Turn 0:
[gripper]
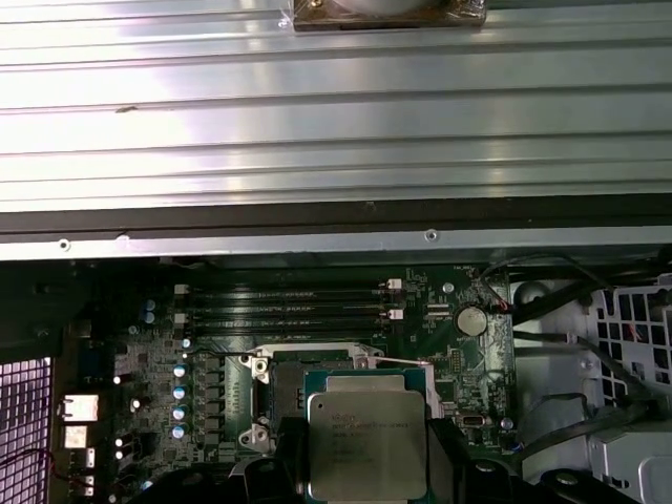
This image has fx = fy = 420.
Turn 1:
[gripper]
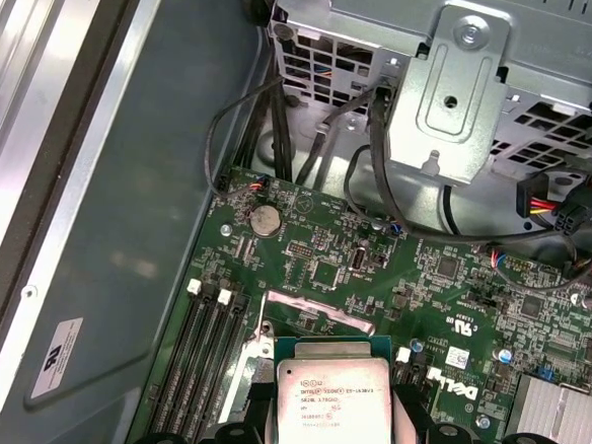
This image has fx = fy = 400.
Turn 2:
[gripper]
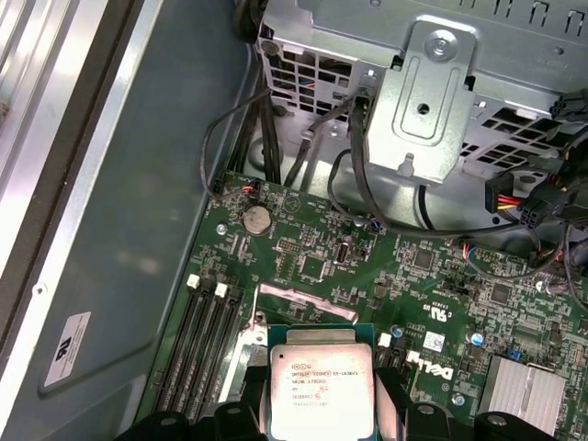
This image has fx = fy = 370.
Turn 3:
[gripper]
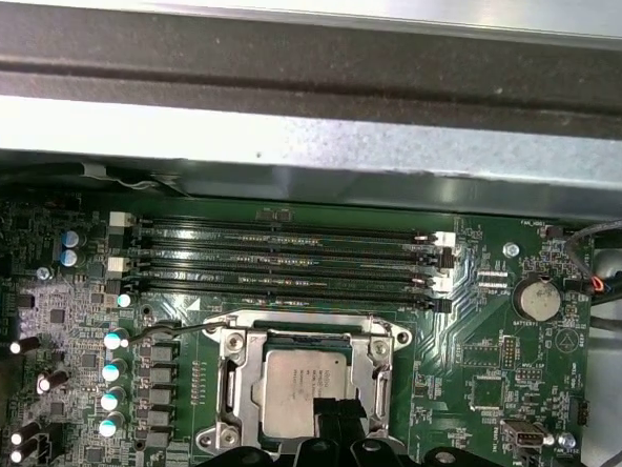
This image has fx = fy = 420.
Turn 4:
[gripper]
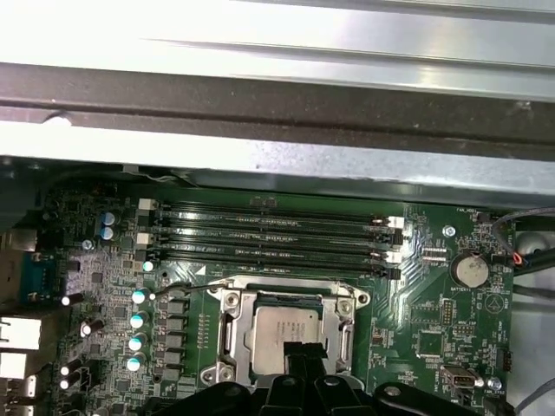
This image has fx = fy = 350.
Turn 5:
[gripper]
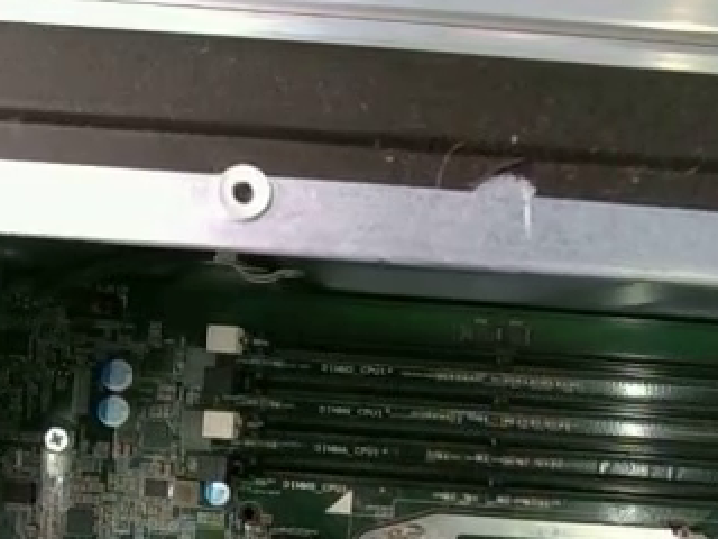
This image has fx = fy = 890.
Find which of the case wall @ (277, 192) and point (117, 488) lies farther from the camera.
Point (117, 488).

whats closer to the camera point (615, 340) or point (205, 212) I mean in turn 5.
Point (205, 212).

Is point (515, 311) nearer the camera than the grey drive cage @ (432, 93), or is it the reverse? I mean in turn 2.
The grey drive cage @ (432, 93).

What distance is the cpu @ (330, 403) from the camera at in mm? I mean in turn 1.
About 148 millimetres.

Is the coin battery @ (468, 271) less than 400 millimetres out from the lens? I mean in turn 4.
Yes.

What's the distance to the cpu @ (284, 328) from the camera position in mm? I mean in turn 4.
About 208 millimetres.

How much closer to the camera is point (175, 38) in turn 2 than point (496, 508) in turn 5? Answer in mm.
66 millimetres.

